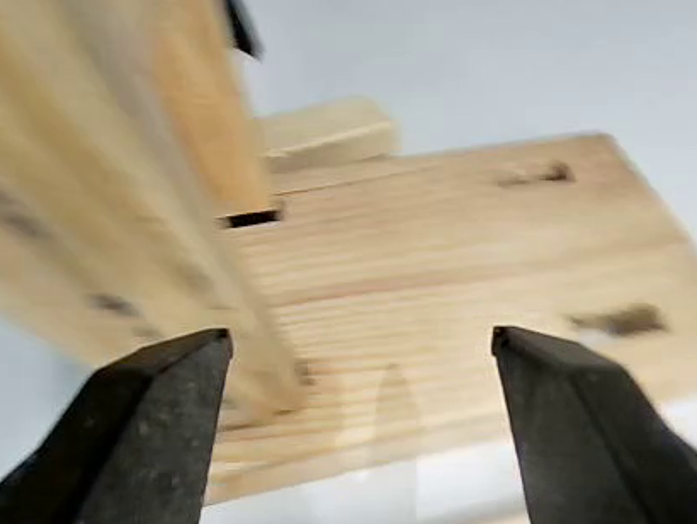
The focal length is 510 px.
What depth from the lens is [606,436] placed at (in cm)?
5.9

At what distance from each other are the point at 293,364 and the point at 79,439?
0.099 m

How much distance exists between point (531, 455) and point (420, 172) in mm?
170

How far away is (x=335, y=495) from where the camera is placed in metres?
0.169

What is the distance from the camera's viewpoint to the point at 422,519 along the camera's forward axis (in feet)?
0.535

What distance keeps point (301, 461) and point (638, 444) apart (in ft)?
0.383

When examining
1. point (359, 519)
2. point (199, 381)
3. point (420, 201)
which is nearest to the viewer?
point (199, 381)

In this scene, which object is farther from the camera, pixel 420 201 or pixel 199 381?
pixel 420 201

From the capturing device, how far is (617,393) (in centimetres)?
6.4

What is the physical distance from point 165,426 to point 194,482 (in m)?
0.017

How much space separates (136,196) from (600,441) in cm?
7.6

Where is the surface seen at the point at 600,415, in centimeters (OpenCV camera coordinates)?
(3.2, 1.9, 6.1)

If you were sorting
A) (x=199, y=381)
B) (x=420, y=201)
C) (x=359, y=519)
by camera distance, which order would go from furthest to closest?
(x=420, y=201), (x=359, y=519), (x=199, y=381)

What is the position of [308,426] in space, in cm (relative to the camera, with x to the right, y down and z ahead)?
(-1.3, 5.2, 16.1)

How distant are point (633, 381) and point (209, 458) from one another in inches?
2.77

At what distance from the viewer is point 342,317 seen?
187mm

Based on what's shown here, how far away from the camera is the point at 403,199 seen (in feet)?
0.735

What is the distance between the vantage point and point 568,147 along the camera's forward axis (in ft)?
0.803

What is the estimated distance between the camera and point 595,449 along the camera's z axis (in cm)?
6.0

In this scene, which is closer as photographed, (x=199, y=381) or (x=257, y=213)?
(x=199, y=381)

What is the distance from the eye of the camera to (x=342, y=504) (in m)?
0.167

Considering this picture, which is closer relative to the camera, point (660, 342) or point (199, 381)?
point (199, 381)

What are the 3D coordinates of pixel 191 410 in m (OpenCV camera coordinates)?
(-0.025, 0.024, 0.084)
